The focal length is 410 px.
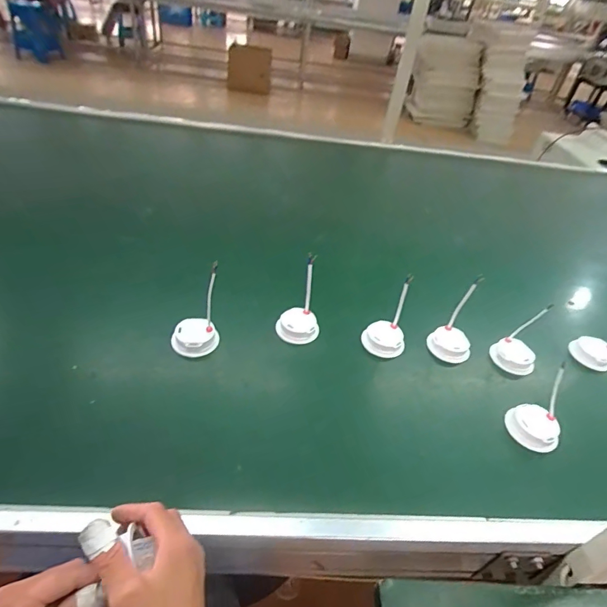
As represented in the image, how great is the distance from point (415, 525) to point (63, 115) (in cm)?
158.2

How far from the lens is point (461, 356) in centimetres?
68.8

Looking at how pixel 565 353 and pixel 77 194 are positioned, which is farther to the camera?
pixel 77 194

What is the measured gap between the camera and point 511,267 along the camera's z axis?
93.1cm

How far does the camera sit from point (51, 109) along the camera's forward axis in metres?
1.385

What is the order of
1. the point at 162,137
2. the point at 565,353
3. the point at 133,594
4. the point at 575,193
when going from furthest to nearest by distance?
the point at 575,193 → the point at 162,137 → the point at 565,353 → the point at 133,594

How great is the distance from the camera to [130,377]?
1700 mm

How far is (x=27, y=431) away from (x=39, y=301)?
0.554 meters

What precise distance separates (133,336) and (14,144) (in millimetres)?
832

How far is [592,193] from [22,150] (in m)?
2.178

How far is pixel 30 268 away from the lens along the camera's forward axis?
174.9 centimetres

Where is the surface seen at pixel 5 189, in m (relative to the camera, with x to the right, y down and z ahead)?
(-1.105, -0.424, 1.514)

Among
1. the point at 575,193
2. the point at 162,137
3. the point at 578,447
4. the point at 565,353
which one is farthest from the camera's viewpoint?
the point at 575,193

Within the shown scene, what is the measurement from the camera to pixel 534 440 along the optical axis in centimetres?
56.7

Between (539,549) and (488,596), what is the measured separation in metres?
0.089

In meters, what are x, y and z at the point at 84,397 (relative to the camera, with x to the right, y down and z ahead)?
(-0.951, 0.406, 1.768)

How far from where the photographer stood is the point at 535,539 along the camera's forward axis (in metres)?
0.468

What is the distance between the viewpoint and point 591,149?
197.7 centimetres

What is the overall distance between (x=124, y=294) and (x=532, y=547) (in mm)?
1701

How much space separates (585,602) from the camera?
454 mm

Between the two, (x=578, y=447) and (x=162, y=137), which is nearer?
(x=578, y=447)

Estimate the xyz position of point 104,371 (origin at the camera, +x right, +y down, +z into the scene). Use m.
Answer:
(-0.837, 0.285, 1.713)

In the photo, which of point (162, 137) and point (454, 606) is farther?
point (162, 137)
